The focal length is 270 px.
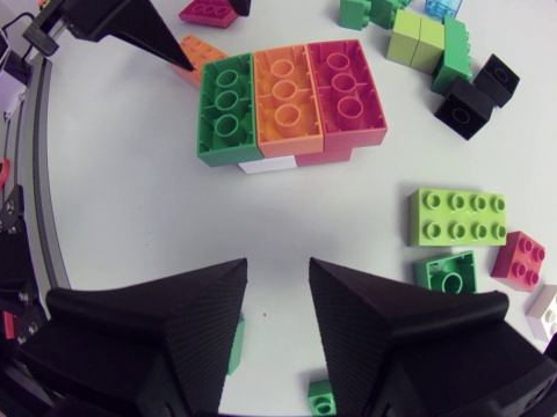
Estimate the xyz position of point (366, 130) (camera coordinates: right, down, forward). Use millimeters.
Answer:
(41, -36, 114)

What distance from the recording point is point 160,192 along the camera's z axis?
6.85 inches

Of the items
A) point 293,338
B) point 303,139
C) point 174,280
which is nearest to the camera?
point 174,280

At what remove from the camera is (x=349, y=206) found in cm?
15.1

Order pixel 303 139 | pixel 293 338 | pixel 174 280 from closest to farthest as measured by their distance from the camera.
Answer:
pixel 174 280 < pixel 303 139 < pixel 293 338

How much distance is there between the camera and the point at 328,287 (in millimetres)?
83

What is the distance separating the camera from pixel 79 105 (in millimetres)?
216

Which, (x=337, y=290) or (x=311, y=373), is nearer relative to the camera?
(x=337, y=290)

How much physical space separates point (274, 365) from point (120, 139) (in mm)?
209

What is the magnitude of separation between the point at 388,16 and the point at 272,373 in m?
0.272

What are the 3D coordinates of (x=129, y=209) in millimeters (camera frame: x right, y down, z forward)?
(-112, 2, 177)

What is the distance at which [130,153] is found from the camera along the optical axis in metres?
0.186

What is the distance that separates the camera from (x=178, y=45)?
12.0 centimetres

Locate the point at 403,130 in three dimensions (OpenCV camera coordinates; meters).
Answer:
(0.082, -0.051, 0.154)

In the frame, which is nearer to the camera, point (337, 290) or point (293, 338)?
point (337, 290)

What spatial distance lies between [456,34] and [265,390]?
0.279 metres

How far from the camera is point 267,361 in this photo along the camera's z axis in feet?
0.466

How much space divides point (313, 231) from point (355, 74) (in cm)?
9.4

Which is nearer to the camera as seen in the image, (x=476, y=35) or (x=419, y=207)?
(x=419, y=207)

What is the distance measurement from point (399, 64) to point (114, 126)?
0.805ft

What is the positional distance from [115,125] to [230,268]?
194mm

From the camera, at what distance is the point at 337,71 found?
0.126 metres

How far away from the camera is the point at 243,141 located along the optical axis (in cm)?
13.2
